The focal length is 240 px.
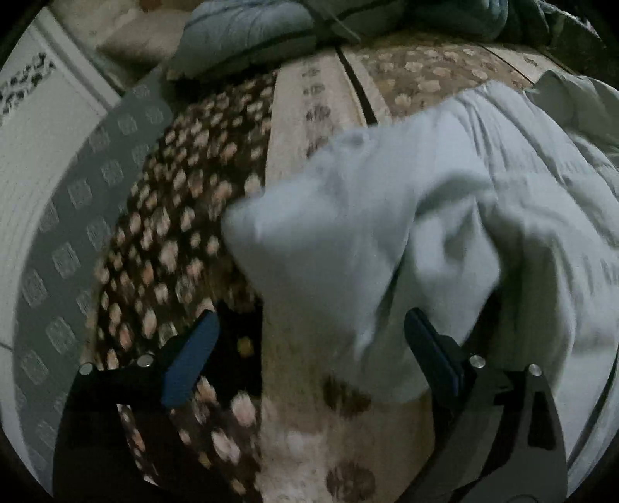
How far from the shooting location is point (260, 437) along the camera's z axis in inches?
7.01

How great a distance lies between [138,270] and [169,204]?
0.468ft

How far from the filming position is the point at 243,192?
34.0cm

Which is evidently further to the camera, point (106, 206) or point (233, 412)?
point (106, 206)

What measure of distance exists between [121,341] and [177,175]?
359 mm

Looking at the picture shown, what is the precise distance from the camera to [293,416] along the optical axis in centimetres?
17.9

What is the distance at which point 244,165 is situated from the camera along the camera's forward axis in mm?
367

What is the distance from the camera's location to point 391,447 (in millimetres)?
136

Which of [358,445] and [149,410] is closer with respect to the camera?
[149,410]

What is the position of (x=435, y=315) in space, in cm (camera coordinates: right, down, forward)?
(6.7, 3.5, 10.9)

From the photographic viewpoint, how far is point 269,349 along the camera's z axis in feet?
0.730

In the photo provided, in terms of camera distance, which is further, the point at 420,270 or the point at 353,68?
the point at 353,68

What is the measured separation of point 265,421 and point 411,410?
0.136 meters

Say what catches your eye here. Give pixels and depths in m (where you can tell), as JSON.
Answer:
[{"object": "white wall", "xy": [35, 139]}, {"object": "large pale grey-white garment", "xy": [406, 216], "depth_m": 0.118}, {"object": "patterned bed cover", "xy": [309, 115], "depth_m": 0.365}]

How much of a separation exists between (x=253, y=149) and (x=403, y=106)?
0.852ft

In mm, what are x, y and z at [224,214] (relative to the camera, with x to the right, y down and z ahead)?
(-126, -52, 334)

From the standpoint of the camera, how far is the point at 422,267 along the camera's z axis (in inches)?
4.49

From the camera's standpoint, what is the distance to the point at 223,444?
0.182 m
